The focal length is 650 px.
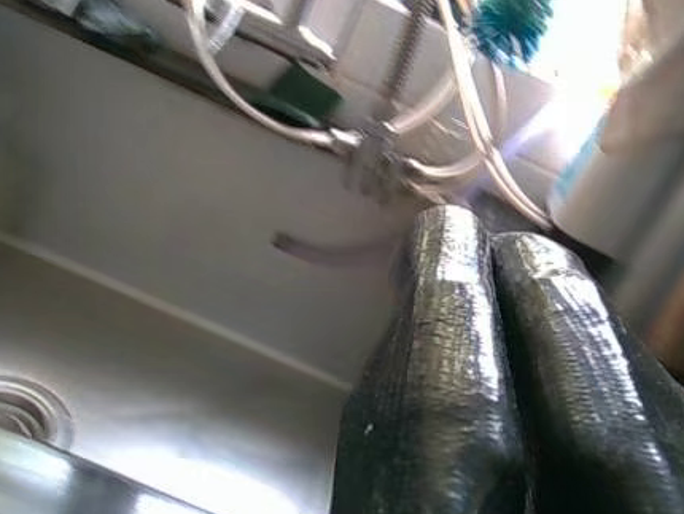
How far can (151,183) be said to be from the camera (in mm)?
618

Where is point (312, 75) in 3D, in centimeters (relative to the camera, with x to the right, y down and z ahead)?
(-2.8, -17.7, 61.7)

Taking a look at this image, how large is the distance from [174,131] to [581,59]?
378mm

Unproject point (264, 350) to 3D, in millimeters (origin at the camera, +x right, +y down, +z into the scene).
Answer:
(-78, 96, 670)

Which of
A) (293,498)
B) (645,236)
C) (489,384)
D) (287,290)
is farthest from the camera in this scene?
(287,290)

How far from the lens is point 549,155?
584 mm

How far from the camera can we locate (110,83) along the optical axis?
1.916 feet

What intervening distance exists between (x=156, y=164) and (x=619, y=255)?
417 mm

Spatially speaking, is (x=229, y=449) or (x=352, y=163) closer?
(x=352, y=163)

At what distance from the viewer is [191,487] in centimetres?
51.0

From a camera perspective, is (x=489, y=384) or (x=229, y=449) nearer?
(x=489, y=384)

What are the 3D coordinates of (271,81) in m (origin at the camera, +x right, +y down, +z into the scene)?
(-0.067, -0.167, 0.607)

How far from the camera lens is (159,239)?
0.642 metres

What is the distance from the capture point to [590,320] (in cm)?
6.6

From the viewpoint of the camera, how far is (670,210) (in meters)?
0.391

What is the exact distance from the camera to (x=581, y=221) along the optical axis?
0.495 metres

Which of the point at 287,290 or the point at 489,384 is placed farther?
the point at 287,290

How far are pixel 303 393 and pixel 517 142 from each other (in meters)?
0.319

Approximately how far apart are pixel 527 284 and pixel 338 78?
567 millimetres

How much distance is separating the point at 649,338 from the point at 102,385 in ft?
1.435

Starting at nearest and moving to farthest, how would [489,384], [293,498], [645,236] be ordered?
[489,384] < [645,236] < [293,498]

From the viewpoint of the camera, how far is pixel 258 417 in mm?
594
